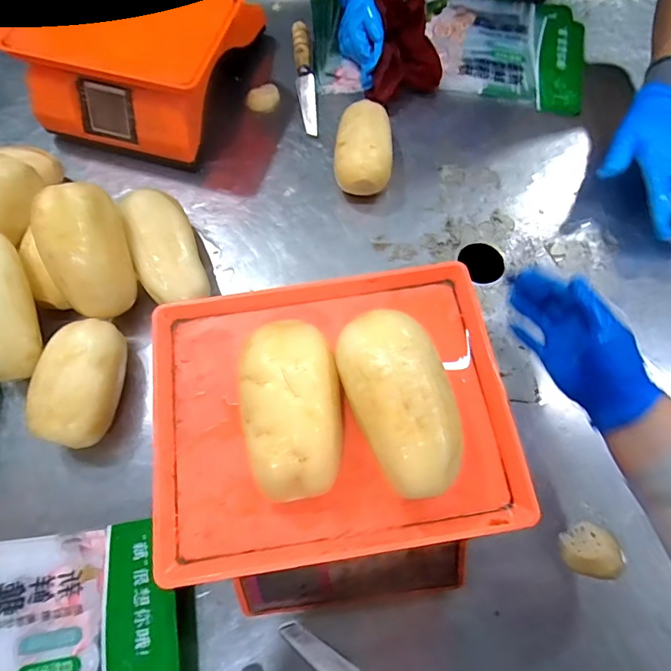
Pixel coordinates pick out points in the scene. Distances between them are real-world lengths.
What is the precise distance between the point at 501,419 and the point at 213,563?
258mm

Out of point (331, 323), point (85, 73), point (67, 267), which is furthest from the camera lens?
point (85, 73)

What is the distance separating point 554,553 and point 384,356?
315 mm

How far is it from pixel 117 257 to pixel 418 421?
1.275 feet

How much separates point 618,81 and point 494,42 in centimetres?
20.0

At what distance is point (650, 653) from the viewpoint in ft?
1.405

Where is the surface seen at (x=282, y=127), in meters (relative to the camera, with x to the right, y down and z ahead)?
(-0.080, -0.310, 0.671)

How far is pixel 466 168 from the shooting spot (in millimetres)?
636

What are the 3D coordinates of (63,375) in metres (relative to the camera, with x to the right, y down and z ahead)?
(-0.278, 0.041, 0.458)

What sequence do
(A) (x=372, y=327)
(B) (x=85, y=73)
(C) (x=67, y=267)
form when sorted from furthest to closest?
(B) (x=85, y=73) → (C) (x=67, y=267) → (A) (x=372, y=327)

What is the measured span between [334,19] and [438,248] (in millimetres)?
453

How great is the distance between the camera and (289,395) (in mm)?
329

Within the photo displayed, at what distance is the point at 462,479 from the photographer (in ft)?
1.209

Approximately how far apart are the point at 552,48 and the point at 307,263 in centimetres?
54.2

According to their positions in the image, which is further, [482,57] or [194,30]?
[482,57]

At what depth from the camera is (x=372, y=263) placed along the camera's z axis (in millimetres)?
580

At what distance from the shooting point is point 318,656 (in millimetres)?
425

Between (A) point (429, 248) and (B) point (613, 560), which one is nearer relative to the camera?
(B) point (613, 560)

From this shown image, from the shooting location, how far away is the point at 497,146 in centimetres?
64.9

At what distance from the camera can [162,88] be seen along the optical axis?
544 millimetres

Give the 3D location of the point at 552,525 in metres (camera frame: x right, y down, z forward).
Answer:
(0.229, 0.201, 0.476)

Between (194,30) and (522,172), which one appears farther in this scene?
(522,172)

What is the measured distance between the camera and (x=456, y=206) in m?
0.612
